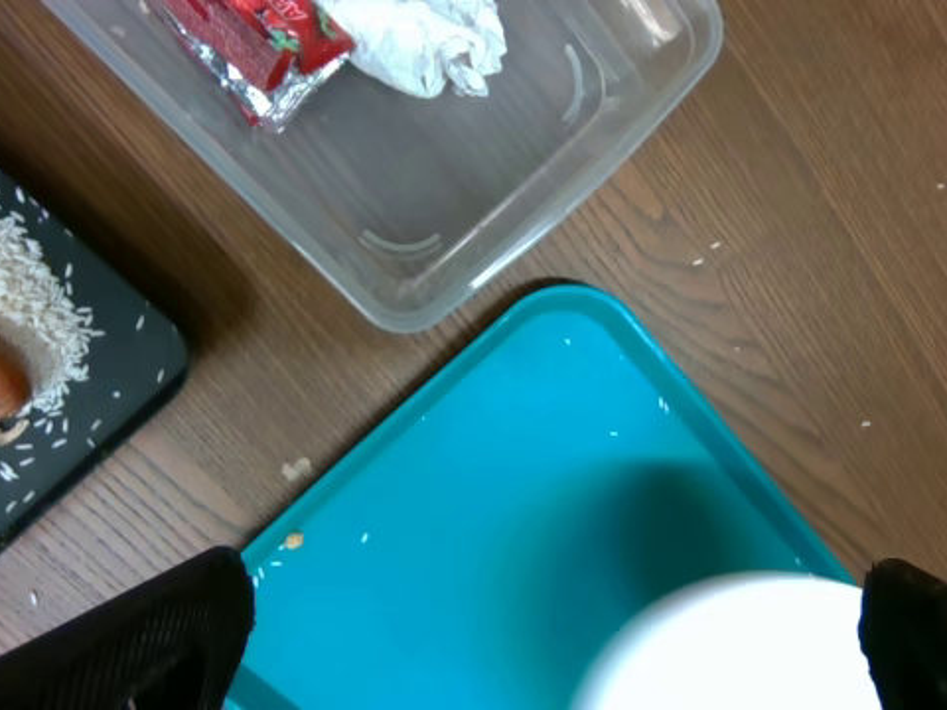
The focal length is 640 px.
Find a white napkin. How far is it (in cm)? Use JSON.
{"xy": [431, 40], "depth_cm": 27.7}
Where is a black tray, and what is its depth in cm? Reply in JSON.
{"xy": [137, 355], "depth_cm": 29.8}
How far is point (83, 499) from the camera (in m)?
0.315
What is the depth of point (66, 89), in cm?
28.7
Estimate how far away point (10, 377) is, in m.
0.283
